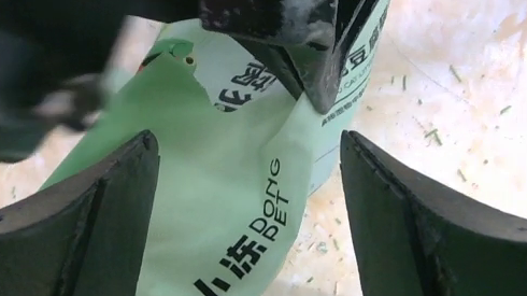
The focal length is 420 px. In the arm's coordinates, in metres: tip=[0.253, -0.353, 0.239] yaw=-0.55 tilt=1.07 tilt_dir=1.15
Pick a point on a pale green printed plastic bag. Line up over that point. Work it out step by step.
Pale green printed plastic bag: at (236, 169)
Going straight down, the gripper lands at: (250, 142)
Offset right in the image ~ -0.013 m
Offset up in the image ~ -0.010 m
Image right, in the arm's axes = (cos(yaw), sin(yaw)) = (cos(-0.55), sin(-0.55)) = (0.853, -0.523)
Image up, in the arm's axes = (-sin(yaw), cos(yaw)) = (0.523, 0.853)
Move = offset right * image right + offset up * image up = -0.013 * (0.853, -0.523) + (-0.010) * (0.523, 0.853) = (-0.016, -0.002) m
Goal = tip + move = (0.253, -0.353) + (-0.016, -0.002) = (0.237, -0.355) m
Distance to move = sqrt((-0.016)**2 + (-0.002)**2) = 0.016 m
Lined up to begin with (within 0.02 m)? 0.016 < 0.02, so yes
